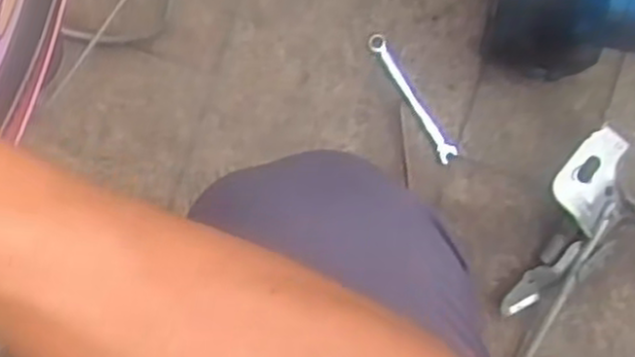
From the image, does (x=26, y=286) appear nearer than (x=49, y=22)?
Yes

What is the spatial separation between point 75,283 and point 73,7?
1.423 feet

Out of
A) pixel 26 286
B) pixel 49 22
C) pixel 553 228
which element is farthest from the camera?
pixel 553 228

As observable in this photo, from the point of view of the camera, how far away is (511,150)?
599mm

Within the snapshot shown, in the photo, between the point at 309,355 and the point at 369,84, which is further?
the point at 369,84

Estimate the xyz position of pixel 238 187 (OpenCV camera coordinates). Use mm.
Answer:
(-33, 4, 328)

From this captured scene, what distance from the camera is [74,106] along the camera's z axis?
61.1 centimetres

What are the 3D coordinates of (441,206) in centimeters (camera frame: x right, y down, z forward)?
(9.7, 2.2, 61.1)

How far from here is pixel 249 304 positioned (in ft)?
0.77

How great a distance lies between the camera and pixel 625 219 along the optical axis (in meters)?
0.58

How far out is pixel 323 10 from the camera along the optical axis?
602 mm

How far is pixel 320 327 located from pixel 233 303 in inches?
1.06

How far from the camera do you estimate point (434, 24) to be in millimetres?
598

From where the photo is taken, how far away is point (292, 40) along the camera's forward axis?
605 millimetres

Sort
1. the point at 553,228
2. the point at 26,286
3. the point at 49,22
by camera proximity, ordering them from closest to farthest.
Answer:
the point at 26,286
the point at 49,22
the point at 553,228

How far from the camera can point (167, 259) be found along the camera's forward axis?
236mm

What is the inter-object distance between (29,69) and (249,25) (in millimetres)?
167

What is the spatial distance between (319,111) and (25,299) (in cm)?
40.3

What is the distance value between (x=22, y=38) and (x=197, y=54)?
0.13 meters

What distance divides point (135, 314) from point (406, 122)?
40.5 cm

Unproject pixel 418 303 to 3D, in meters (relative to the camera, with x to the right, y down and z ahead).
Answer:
(0.040, 0.049, 0.312)

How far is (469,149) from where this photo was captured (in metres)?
0.60
